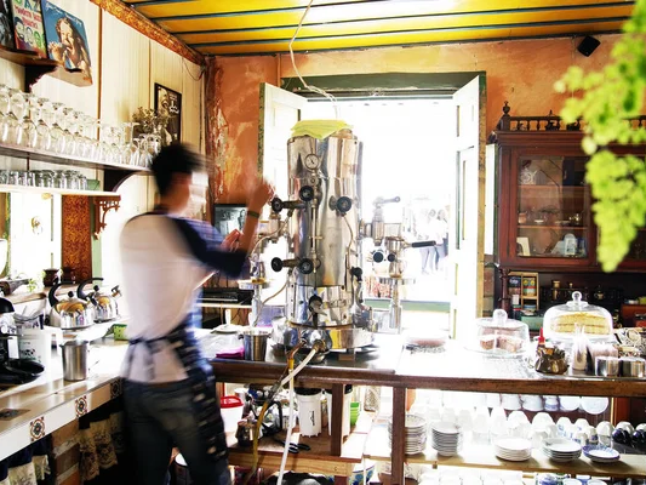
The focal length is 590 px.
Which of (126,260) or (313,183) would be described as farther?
(313,183)

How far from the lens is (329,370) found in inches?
83.1

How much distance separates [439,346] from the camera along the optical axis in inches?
97.6

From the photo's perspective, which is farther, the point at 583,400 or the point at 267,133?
the point at 267,133

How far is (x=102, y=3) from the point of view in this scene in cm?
363

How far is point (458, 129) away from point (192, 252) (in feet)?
11.1

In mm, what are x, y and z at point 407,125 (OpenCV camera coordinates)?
(1228, -1691, 8468)

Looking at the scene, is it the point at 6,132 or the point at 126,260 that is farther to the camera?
the point at 6,132

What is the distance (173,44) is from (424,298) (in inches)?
204

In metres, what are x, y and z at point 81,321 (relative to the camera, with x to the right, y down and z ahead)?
(-1.08, 0.36, 2.63)

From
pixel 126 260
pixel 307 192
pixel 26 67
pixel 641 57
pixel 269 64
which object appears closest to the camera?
pixel 641 57

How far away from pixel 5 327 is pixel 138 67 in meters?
2.42

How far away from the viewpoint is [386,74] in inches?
189

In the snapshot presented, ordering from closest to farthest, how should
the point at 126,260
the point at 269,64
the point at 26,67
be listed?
the point at 126,260
the point at 26,67
the point at 269,64

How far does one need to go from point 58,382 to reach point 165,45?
307 centimetres

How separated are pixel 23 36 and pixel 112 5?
1.16 metres

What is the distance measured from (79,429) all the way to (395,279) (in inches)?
56.0

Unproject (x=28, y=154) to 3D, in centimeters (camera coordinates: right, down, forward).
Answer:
(-136, -41, 272)

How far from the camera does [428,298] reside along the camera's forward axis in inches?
330

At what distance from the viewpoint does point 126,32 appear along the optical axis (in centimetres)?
394

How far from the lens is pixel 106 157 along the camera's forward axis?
314 centimetres

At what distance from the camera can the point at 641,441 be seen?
2.30 metres

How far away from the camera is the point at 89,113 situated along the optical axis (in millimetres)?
3555
